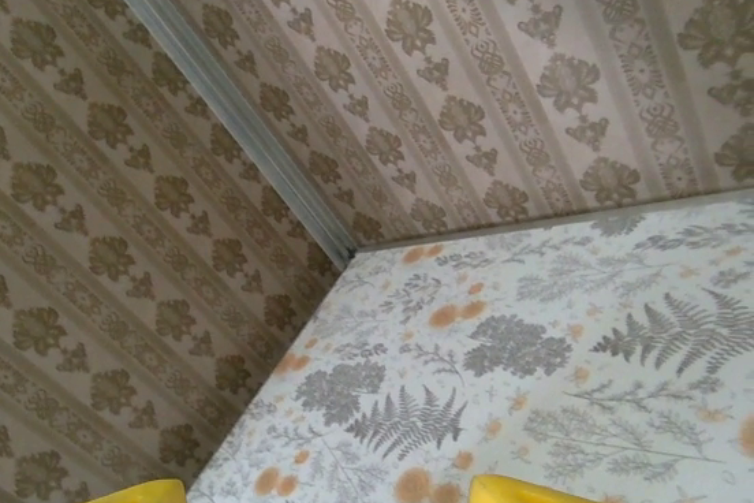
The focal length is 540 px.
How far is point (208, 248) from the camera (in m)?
0.876
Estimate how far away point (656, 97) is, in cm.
54.3
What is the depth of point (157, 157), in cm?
82.6
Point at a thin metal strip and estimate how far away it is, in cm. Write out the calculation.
Location: (260, 155)
Edge pixels: (222, 121), (247, 101)
Apparent size = √((247 - 222)² + (121 - 101)²) = 32 px
Physical size ≈ 5.5 cm
Depth = focal length · physical size / apparent size = 540 · 5.5 / 32 = 92.8 cm
